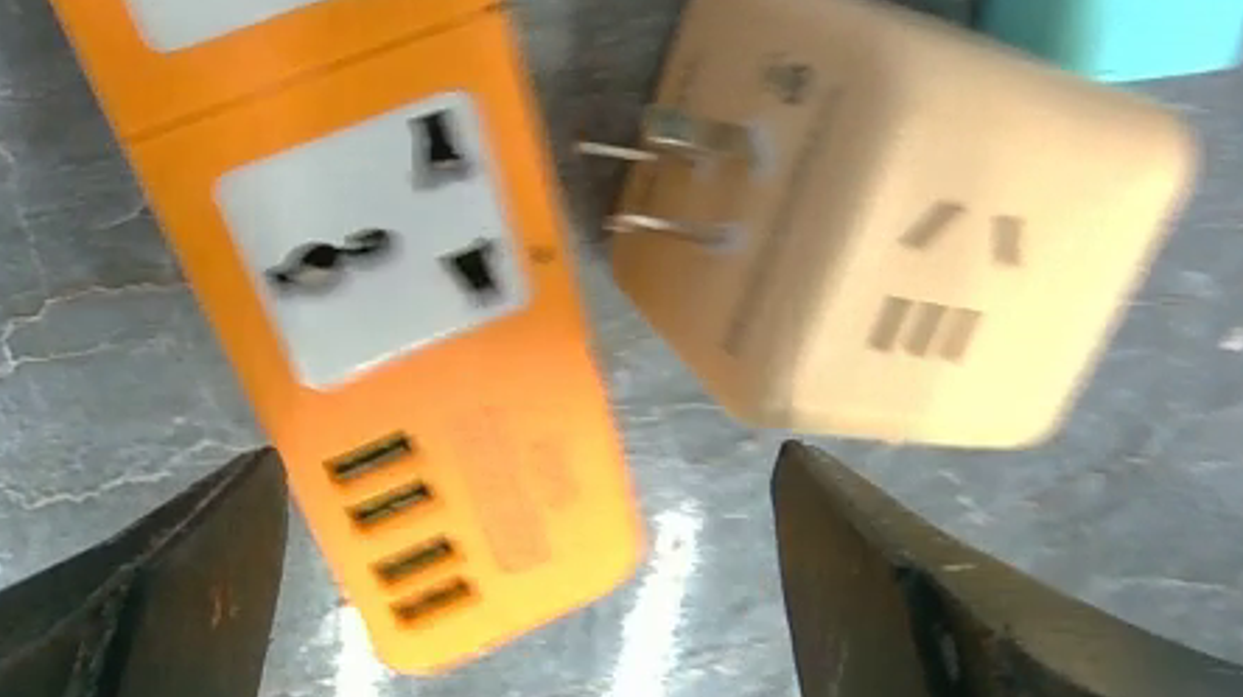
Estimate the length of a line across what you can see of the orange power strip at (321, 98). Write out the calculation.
True size: about 4.8 cm
Endpoints: (144, 183), (503, 11)
Apparent size = sqrt((503 - 144)^2 + (183 - 11)^2) = 398 px
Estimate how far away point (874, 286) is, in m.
0.141
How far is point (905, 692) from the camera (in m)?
0.098
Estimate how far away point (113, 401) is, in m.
0.176
